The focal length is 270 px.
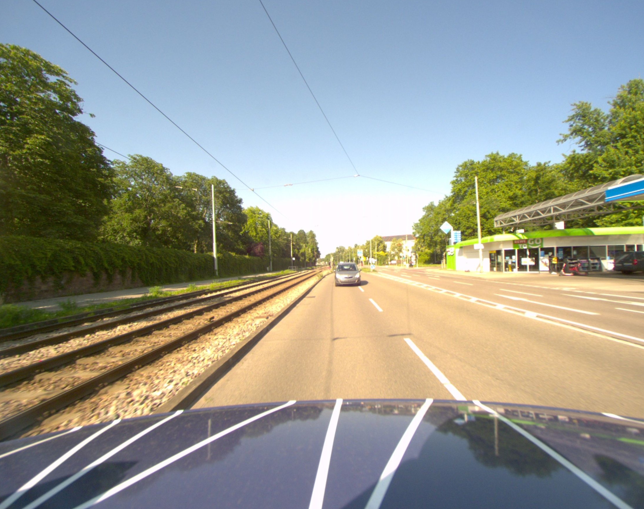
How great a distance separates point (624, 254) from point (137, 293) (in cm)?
3557

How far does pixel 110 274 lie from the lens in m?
17.0

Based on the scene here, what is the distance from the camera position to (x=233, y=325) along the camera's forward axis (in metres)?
7.91

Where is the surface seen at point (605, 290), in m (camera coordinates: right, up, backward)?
(14.46, -1.82, -12.47)

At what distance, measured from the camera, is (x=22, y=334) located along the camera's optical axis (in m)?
7.71

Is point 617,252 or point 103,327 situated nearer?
point 103,327

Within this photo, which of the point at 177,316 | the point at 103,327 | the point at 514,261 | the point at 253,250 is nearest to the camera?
the point at 103,327

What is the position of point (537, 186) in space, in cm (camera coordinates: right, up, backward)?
(3776, 1177, -4454)

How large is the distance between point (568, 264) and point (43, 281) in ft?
120

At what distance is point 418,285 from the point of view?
16.8 metres

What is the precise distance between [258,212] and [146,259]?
148 ft

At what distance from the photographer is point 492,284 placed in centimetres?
1716

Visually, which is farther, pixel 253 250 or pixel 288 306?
pixel 253 250

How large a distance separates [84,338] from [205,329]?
2724 mm

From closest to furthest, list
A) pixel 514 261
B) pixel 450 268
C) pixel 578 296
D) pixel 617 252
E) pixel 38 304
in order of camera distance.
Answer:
pixel 578 296 < pixel 38 304 < pixel 617 252 < pixel 514 261 < pixel 450 268

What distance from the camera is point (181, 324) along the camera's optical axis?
27.0ft

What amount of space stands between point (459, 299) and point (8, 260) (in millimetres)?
18772

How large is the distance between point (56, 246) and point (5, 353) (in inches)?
406

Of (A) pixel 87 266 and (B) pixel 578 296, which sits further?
(A) pixel 87 266

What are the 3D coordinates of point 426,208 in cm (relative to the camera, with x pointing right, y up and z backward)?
(3153, 1349, -7810)

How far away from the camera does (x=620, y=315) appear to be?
6.74 metres

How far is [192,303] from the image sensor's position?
44.2 feet

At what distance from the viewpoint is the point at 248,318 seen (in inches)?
345
